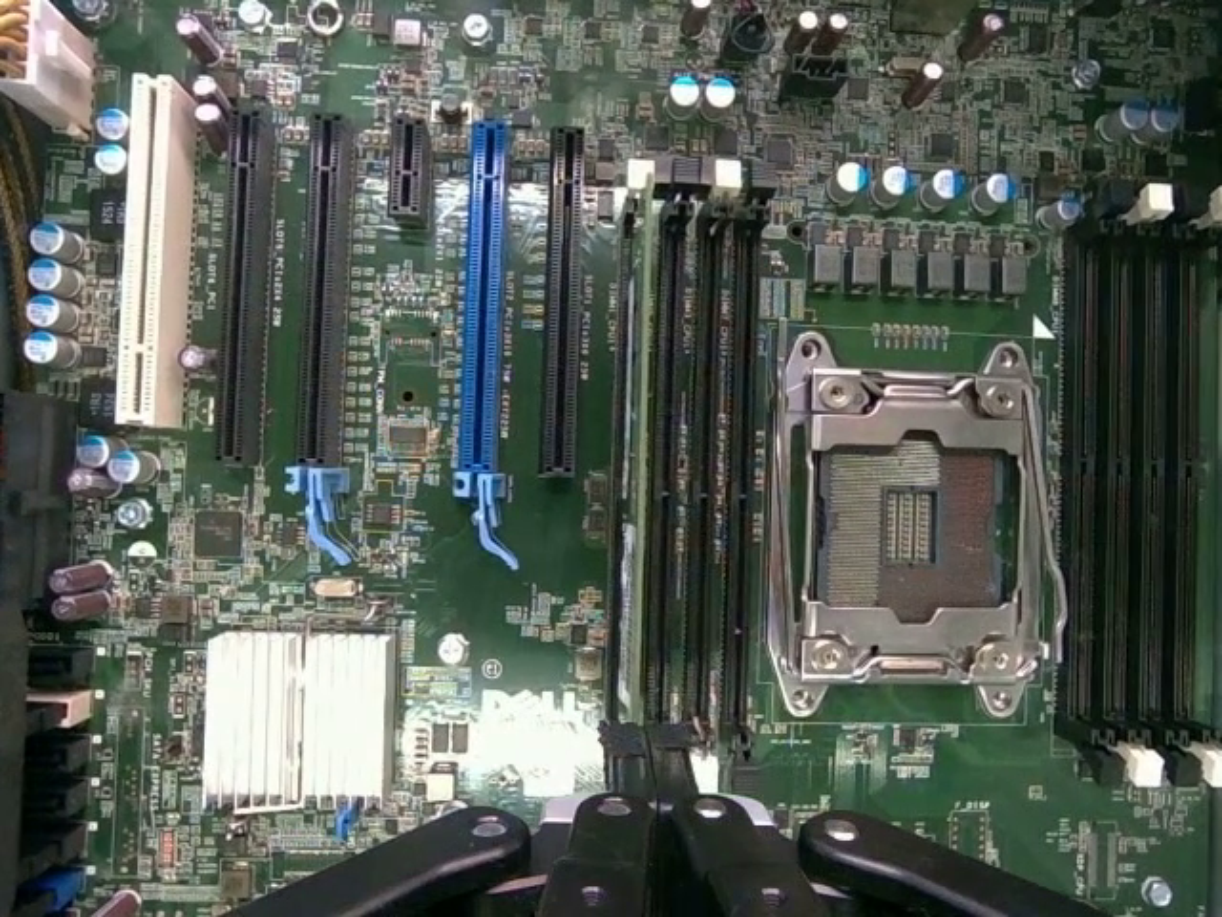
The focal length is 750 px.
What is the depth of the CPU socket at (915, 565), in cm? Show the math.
Physical size ~ 8.3 cm
Opposite edges: (914, 682), (917, 372)
Size in the image = sqrt((917 - 914)**2 + (682 - 372)**2) = 310 px
Distance from the camera = focal length * physical size / size in the image = 750 * 8.3 / 310 = 20.1 cm
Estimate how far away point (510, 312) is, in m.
0.20
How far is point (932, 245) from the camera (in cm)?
20.7
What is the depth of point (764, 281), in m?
0.20
